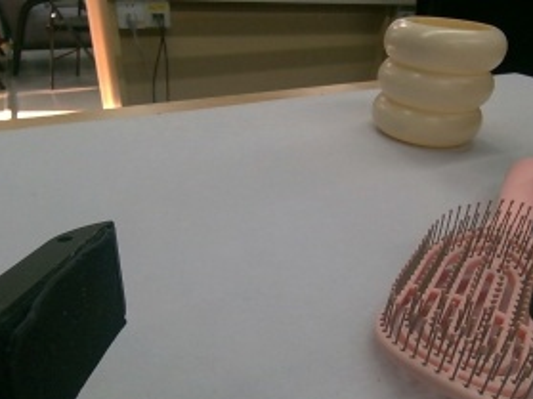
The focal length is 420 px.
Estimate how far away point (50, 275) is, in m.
0.068
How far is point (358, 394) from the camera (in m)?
0.166
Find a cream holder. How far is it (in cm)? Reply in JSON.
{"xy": [447, 52], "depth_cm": 33.1}
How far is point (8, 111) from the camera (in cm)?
244.2
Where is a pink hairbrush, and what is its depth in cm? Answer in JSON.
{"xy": [459, 331], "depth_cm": 17.6}
